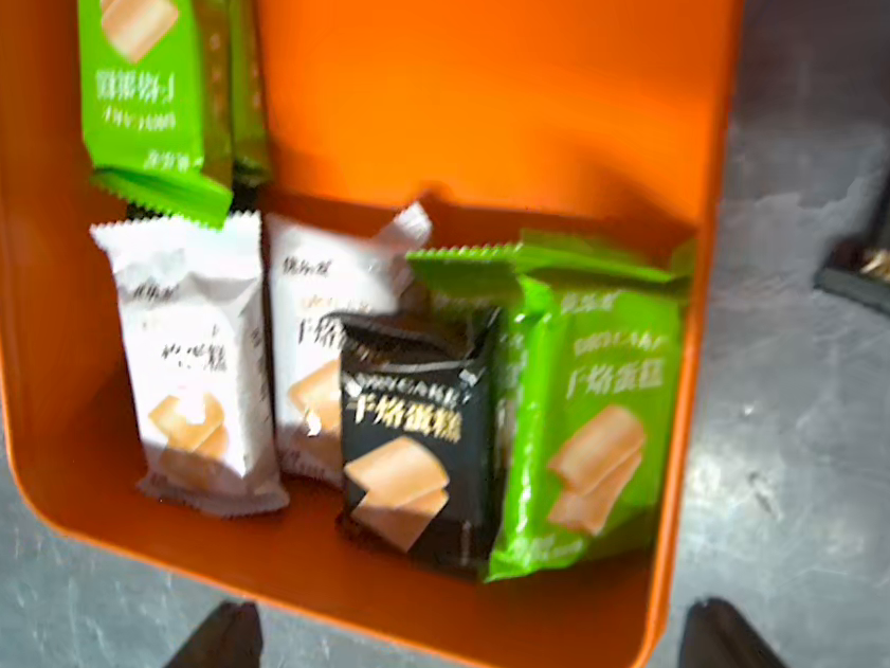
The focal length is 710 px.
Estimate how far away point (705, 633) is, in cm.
9.3
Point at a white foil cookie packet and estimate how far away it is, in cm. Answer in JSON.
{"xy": [188, 271], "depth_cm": 21.2}
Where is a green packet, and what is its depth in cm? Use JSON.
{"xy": [591, 346], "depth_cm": 17.1}
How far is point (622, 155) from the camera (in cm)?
19.0
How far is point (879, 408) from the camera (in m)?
0.184
